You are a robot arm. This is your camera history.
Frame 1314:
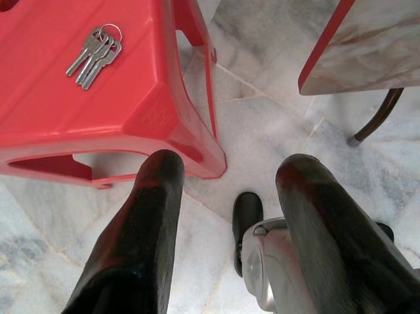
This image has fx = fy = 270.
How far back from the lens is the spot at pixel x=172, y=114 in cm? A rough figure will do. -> 26 centimeters
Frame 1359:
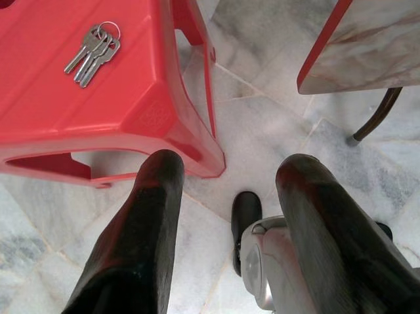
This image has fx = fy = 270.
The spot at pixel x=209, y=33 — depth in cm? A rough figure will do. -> 69 centimeters
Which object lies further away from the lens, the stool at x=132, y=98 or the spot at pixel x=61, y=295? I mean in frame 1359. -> the spot at pixel x=61, y=295
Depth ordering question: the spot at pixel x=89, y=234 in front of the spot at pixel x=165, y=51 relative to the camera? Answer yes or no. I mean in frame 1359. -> no
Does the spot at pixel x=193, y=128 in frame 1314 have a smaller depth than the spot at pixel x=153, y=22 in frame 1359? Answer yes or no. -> no
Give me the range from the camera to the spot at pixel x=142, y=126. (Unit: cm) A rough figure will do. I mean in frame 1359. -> 23 centimeters
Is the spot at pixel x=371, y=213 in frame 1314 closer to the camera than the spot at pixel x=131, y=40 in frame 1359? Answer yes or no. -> no
